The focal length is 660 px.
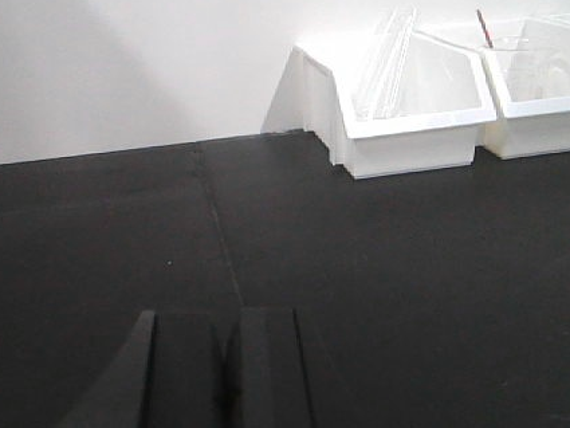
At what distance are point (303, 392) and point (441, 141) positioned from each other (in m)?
0.634

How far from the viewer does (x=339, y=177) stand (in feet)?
2.326

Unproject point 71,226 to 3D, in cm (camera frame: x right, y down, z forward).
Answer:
(-20.7, 1.2, 63.1)

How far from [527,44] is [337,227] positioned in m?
0.442

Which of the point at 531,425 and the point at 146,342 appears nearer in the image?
the point at 146,342

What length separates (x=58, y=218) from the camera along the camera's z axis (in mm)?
650

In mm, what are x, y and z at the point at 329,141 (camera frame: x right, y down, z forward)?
(51, -84, 769)

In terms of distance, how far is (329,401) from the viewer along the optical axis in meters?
0.090

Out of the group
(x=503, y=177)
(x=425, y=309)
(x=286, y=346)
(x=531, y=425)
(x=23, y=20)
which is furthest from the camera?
(x=23, y=20)

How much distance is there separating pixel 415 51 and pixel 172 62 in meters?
0.300

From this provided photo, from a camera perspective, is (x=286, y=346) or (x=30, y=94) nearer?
(x=286, y=346)

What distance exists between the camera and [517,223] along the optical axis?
59.2 cm

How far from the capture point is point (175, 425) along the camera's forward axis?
0.086m

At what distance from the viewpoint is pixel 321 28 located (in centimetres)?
84.0

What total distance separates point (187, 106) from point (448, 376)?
54.1cm

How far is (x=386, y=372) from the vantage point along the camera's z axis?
1.357ft

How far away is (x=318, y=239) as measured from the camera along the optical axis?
1.908 ft

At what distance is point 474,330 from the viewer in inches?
17.73

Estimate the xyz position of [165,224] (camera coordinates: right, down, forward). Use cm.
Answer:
(-11.4, 1.0, 62.4)

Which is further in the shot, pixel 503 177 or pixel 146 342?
pixel 503 177

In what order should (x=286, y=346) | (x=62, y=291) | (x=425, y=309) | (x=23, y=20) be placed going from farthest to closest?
1. (x=23, y=20)
2. (x=62, y=291)
3. (x=425, y=309)
4. (x=286, y=346)

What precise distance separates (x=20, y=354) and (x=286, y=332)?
388 mm

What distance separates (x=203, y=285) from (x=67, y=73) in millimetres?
414
